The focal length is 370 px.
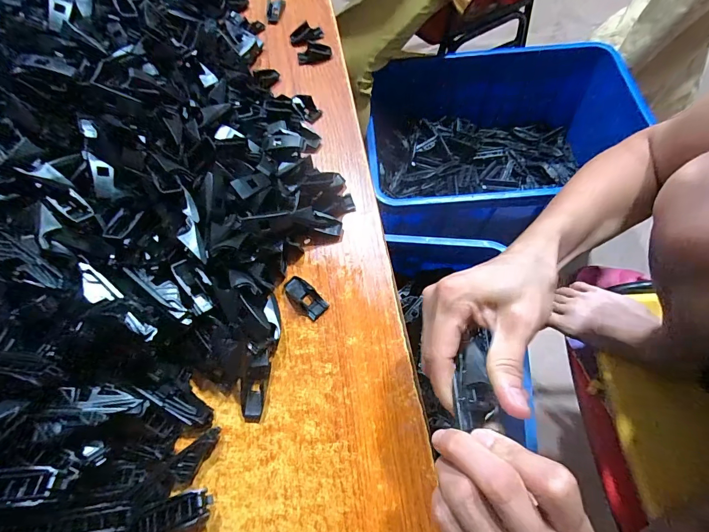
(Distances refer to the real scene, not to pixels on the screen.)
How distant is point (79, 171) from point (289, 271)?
190mm

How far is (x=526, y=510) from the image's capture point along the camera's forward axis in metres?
0.16

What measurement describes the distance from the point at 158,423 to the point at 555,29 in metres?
1.75

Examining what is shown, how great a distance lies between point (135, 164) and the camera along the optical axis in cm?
30.2

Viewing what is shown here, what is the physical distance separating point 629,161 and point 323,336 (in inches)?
11.51

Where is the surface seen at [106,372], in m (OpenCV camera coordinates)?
(-0.175, 0.075, 0.258)

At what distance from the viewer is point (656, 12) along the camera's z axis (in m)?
0.81

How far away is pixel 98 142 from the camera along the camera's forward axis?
0.994 ft

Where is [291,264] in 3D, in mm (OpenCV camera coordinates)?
(-57, -1, 331)

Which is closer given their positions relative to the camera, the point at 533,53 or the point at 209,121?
the point at 209,121

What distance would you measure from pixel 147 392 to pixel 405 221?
1.924 ft

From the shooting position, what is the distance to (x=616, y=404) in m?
0.46

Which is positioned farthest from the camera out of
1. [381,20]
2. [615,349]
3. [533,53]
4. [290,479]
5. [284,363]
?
[533,53]

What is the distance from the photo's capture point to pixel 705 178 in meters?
0.21

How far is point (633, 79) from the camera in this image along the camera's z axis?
2.964ft

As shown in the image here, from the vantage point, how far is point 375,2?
0.65 metres

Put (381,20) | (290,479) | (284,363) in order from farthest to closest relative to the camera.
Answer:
(381,20), (284,363), (290,479)

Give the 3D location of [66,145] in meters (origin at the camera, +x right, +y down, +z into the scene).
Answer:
(-0.237, -0.099, 0.301)

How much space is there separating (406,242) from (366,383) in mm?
410

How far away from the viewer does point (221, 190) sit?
1.014 feet

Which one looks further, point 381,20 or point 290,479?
point 381,20

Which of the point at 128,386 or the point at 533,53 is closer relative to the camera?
the point at 128,386

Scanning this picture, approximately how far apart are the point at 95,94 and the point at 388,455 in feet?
1.23
